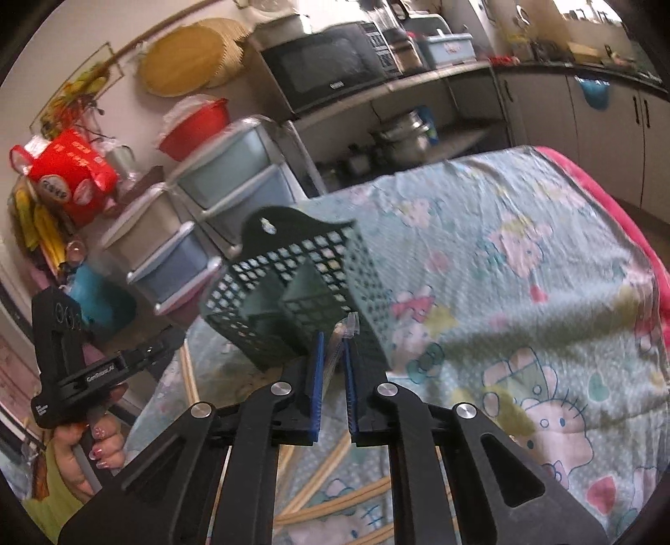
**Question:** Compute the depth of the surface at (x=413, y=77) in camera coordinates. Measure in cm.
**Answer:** About 71.4 cm.

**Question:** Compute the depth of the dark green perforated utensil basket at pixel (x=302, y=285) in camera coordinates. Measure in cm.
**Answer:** About 22.8 cm.

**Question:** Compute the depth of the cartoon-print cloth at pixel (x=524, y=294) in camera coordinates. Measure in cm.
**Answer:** About 20.5 cm.

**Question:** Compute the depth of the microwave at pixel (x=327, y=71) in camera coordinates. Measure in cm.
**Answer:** About 63.8 cm.

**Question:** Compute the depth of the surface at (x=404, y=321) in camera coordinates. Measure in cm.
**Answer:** About 26.4 cm.

